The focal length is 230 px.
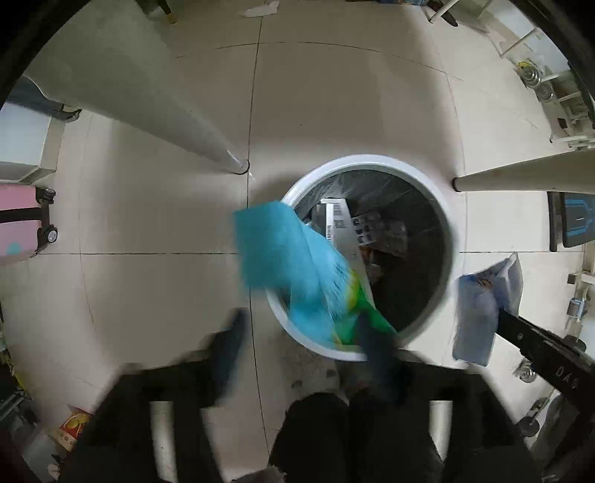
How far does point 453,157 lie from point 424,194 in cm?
42.1

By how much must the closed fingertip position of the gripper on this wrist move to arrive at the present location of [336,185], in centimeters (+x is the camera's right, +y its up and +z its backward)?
(5.1, 12.6, -16.9)

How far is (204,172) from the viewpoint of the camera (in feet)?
1.547

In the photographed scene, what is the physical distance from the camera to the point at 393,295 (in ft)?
1.129

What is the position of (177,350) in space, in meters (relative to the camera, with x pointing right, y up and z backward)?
(-0.340, -0.274, -0.529)

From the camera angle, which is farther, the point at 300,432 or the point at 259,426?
the point at 259,426

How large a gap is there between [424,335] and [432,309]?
0.389 meters

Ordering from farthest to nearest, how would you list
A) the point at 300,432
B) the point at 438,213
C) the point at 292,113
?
the point at 292,113
the point at 300,432
the point at 438,213

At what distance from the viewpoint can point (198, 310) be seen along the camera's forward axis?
51.5 centimetres

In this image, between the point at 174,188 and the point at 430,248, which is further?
the point at 174,188

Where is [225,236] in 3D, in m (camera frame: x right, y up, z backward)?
(-0.166, 0.037, -0.494)

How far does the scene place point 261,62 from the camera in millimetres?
442

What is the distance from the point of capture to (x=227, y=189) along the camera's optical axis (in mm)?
481

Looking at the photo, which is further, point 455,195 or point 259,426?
point 259,426

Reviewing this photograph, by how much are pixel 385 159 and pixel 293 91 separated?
38.0 cm

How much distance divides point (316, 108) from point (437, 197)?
1.256 ft

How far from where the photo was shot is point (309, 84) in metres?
0.457

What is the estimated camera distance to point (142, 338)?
0.519 meters

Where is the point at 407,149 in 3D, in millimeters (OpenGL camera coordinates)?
(273, 259, -486)

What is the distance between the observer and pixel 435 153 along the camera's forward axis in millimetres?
490

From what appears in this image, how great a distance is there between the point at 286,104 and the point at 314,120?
0.081 m

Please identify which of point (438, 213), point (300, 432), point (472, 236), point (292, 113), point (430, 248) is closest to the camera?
point (438, 213)

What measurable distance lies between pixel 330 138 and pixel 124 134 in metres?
0.574

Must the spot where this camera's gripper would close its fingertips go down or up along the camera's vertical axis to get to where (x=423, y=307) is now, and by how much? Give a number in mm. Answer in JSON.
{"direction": "down", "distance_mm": 42}

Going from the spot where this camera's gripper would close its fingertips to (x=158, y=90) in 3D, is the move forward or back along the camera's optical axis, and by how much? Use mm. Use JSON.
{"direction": "back", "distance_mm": 19}

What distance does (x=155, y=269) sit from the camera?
0.495m

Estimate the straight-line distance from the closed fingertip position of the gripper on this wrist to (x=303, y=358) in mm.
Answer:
405
